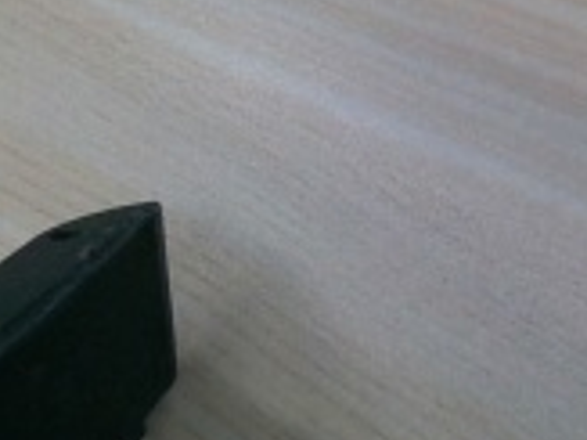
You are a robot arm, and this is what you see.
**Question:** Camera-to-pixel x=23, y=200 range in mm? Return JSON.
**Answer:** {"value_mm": 119}

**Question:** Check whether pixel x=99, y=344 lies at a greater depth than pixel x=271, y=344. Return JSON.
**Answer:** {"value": false}

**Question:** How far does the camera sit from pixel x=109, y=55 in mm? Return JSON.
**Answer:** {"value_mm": 127}

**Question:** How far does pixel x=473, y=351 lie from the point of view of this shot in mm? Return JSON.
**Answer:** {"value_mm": 97}

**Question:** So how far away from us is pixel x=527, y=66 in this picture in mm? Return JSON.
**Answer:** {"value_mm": 112}

